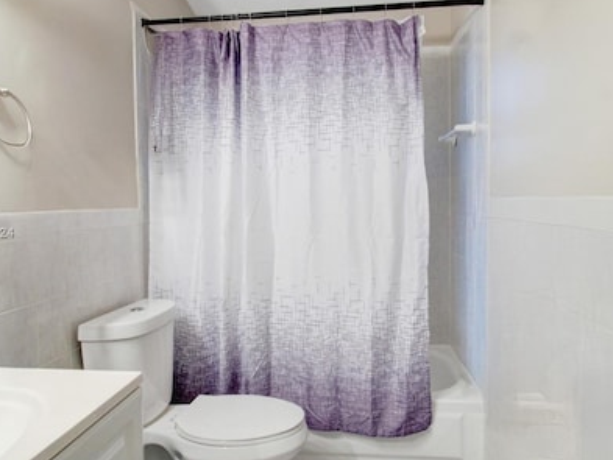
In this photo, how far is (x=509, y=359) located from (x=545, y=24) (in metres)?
1.06

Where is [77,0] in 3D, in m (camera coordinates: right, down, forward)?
(-0.81, -0.81, 1.54)

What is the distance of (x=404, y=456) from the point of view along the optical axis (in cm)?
186

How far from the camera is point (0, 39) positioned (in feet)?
3.95

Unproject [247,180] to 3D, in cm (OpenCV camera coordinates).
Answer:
(-26, -22, 191)

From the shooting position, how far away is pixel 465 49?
2.15 meters

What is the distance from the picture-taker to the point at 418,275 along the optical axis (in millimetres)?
1786

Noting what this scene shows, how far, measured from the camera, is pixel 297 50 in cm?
186

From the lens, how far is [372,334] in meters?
1.82

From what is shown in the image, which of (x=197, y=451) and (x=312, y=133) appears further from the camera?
(x=312, y=133)

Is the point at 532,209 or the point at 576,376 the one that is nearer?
the point at 576,376

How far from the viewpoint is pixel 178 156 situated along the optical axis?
1940mm

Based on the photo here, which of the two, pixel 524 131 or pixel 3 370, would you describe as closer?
pixel 3 370

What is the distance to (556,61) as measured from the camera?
3.63 feet

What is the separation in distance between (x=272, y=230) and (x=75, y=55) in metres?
0.98

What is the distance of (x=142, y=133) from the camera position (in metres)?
1.98

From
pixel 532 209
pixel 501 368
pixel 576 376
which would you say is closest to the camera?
pixel 576 376

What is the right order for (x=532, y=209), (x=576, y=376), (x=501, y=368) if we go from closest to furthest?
(x=576, y=376)
(x=532, y=209)
(x=501, y=368)

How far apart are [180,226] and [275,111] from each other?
0.67m

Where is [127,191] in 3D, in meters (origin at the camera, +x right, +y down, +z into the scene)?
(-0.77, -0.17, 1.86)

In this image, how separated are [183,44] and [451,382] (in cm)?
208

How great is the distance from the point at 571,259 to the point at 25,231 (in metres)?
1.48

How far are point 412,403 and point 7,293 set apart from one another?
1.51 metres
